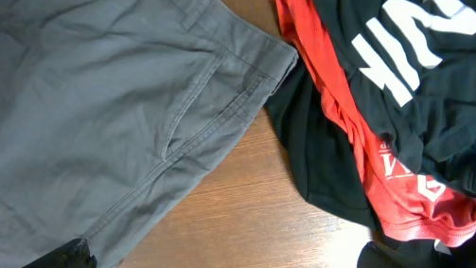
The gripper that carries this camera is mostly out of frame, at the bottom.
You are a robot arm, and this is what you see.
closer to TCP (the dark garment at (x=314, y=140)/the grey cloth at (x=101, y=77)): The dark garment.
